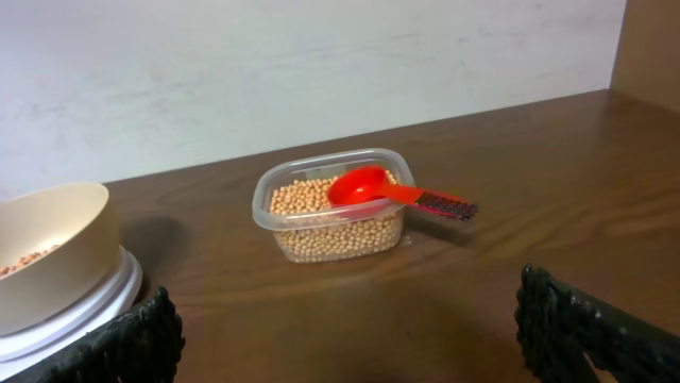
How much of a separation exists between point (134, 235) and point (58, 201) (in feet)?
0.334

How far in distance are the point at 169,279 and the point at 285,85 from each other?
1.124ft

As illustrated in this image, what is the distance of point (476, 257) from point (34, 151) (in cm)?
70.8

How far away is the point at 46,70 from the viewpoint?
522mm

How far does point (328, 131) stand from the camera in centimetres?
60.8

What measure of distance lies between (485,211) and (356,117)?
295 mm

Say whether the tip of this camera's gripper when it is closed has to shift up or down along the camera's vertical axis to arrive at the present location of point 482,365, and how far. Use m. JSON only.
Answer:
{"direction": "down", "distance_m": 0.088}

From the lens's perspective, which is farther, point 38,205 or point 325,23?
point 325,23

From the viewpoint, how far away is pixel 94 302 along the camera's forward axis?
30.5 cm

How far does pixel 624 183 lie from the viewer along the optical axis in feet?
1.262

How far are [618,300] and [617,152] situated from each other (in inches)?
10.31

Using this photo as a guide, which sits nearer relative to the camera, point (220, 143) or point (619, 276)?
point (619, 276)

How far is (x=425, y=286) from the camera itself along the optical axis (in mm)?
307

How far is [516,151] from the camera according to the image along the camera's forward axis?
0.483 metres

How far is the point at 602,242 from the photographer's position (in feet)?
1.040

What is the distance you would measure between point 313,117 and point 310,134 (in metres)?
0.032

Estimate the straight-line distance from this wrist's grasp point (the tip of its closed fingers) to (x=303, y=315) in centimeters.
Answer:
22.2

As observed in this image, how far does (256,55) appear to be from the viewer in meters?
0.537

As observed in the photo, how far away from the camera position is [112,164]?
0.605 meters

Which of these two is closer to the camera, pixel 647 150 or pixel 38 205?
pixel 38 205

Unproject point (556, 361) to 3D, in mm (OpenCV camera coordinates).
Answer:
(48, 37, 74)

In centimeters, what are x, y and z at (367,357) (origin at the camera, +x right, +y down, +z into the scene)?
(2.3, 12.6, 25.8)

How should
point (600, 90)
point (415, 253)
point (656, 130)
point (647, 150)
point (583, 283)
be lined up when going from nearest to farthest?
point (583, 283) < point (415, 253) < point (647, 150) < point (656, 130) < point (600, 90)

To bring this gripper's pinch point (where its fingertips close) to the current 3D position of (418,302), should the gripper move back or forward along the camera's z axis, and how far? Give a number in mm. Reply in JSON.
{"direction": "forward", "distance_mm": 199}

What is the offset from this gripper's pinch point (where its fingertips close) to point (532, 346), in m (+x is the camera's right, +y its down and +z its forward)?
(0.048, 0.003, -0.012)

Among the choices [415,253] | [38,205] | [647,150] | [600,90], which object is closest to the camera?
[415,253]

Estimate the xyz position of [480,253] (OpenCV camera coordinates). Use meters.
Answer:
(0.138, 0.061, 0.330)
